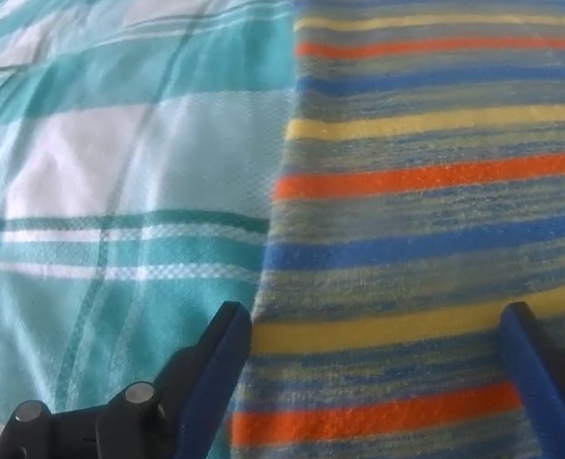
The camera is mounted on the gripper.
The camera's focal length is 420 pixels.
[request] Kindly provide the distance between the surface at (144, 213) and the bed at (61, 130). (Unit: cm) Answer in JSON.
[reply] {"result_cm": 10.0}
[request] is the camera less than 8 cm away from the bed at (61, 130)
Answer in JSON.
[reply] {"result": false}
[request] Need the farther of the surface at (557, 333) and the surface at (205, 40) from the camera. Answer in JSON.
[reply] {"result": "surface at (205, 40)"}
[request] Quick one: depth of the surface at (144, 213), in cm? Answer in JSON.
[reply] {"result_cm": 16.2}
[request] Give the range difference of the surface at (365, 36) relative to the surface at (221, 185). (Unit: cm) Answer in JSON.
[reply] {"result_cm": 3.0}
